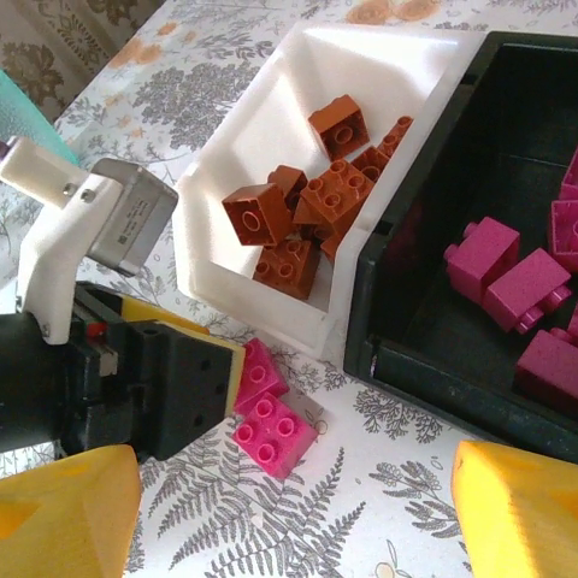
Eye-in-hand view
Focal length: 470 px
Which is smaller in the real world: the magenta-pink lego near 275,436 or the white tray near 389,69? The magenta-pink lego.
Looking from the white tray near 389,69 in the image, is the magenta-pink lego near 275,436 up or down? Down.
To end up at the white tray near 389,69, should the black container near 534,95 be nudged left or right? Left.
Looking at the frame, which way is the black container near 534,95 from the magenta-pink lego near 275,436, up or down? Up.
Is the black container near 534,95 to the left or right of the magenta-pink lego near 275,436 in the image? Right.
